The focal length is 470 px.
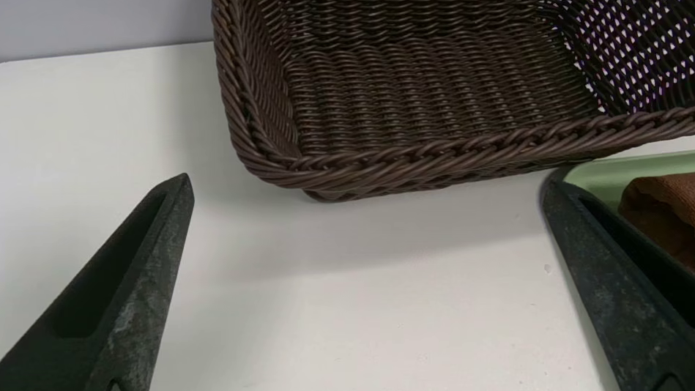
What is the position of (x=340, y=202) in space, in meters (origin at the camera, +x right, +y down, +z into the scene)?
(-0.005, 0.005, 0.327)

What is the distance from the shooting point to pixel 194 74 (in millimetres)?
380

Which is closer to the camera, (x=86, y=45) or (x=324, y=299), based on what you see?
(x=324, y=299)

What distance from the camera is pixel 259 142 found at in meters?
0.23

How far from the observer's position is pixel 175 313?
0.941 feet

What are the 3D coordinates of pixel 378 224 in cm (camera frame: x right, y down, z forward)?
(2.0, 2.0, 32.0)

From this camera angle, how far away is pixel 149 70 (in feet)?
1.25

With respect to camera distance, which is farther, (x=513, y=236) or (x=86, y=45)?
(x=86, y=45)

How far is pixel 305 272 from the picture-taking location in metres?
0.30

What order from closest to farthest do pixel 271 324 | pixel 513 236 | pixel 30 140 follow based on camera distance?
pixel 271 324 → pixel 513 236 → pixel 30 140

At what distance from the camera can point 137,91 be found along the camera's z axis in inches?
14.55

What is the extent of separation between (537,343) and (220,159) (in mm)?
243

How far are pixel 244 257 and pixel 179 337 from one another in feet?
0.21

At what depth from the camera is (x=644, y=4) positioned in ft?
1.06

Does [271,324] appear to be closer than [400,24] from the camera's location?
Yes

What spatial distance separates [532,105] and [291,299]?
0.23 m

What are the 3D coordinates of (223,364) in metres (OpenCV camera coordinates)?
(-0.074, 0.100, 0.274)

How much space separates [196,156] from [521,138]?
8.77 inches

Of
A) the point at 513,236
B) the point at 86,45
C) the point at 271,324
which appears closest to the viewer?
the point at 271,324

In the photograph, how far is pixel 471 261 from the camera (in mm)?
309

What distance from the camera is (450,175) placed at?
0.32 metres

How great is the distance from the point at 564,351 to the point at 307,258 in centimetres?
16.6

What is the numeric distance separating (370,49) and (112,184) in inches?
8.72
